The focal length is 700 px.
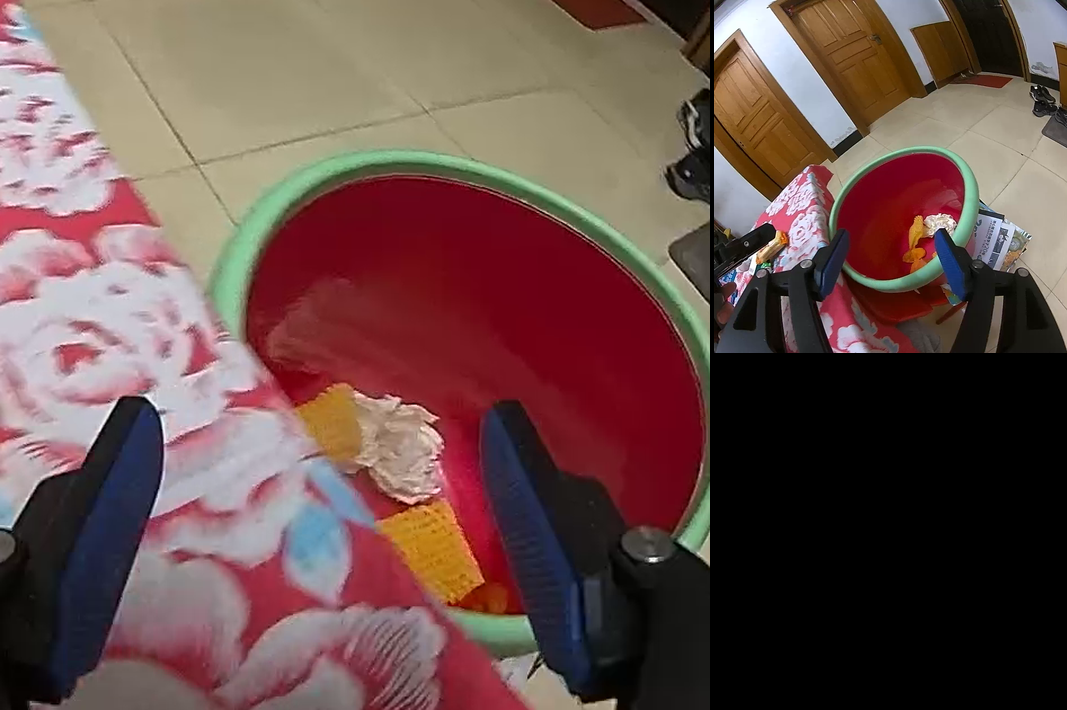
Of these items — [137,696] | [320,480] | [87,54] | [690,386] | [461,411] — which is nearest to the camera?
[137,696]

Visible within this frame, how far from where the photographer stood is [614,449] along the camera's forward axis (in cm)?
37.3

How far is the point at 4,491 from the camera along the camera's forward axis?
171mm

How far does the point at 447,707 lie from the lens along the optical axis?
178 mm

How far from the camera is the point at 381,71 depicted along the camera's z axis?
1.317 metres

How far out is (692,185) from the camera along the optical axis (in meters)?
1.405

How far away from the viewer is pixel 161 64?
3.675 feet

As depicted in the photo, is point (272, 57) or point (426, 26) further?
point (426, 26)

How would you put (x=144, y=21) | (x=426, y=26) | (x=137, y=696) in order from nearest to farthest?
(x=137, y=696) < (x=144, y=21) < (x=426, y=26)

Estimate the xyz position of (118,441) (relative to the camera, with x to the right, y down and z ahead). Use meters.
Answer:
(-0.037, 0.014, 0.104)

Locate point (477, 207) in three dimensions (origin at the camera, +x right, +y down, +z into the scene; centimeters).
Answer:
(6.7, -7.9, 36.8)

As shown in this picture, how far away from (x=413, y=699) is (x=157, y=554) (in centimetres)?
8.1

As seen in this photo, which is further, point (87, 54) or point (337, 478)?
point (87, 54)

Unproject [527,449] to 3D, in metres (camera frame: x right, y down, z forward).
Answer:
(0.027, 0.015, 0.105)

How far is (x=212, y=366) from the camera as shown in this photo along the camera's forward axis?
21.4 centimetres

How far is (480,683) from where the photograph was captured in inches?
7.27

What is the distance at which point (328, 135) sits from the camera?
1155mm

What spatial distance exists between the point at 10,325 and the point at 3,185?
0.061 metres

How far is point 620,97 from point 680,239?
0.512 meters

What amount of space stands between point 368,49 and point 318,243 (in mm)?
1167

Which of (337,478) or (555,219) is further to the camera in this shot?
(555,219)

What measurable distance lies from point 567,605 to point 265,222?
23.1 cm

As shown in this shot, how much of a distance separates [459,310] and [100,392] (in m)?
0.277
